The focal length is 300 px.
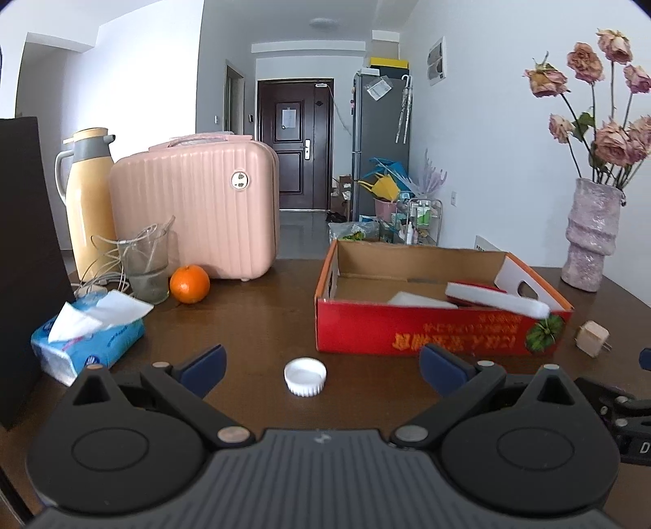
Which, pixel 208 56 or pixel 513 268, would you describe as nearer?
pixel 513 268

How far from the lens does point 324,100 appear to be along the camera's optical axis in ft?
13.455

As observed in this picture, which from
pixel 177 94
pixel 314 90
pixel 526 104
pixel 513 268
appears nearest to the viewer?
pixel 513 268

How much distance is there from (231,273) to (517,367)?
0.448m

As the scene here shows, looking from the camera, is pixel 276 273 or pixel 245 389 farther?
pixel 276 273

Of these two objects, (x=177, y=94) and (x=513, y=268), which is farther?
(x=177, y=94)

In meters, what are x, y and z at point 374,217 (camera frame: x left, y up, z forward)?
(-0.485, 0.517, 2.883)

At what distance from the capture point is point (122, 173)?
41.2 cm

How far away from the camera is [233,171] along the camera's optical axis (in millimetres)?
427

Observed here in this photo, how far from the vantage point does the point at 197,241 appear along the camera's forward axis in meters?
0.469

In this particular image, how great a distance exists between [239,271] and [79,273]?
372 mm

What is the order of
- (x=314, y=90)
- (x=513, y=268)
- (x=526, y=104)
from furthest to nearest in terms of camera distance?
(x=314, y=90), (x=526, y=104), (x=513, y=268)

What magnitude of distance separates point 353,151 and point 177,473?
3.101 m

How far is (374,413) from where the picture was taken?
255 millimetres

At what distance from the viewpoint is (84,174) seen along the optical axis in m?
0.426

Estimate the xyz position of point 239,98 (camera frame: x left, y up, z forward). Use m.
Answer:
(1.130, 2.300, 3.466)

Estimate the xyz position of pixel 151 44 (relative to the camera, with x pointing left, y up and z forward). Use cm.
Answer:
(162.0, 213.0, 190.5)

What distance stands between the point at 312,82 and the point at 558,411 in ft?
16.030

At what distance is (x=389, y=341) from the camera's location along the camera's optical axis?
32.4 centimetres

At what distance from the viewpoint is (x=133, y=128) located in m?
2.215

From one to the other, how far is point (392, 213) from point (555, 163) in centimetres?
164.2

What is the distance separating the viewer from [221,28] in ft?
7.606

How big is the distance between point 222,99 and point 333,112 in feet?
6.230
